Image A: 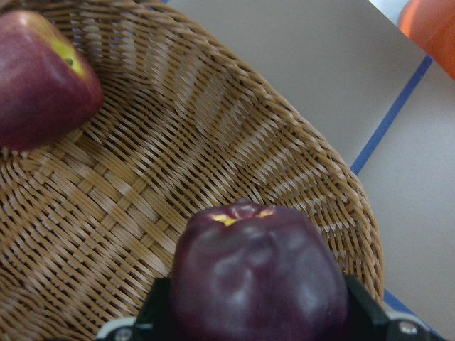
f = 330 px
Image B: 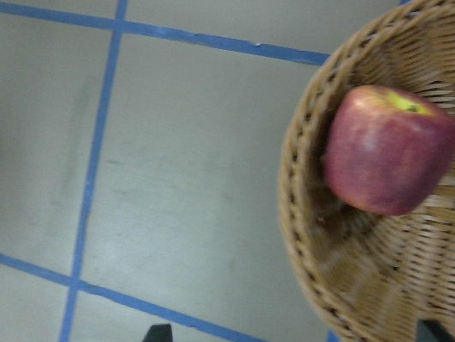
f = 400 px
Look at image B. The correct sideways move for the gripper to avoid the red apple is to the left.
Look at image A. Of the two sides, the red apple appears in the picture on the left.
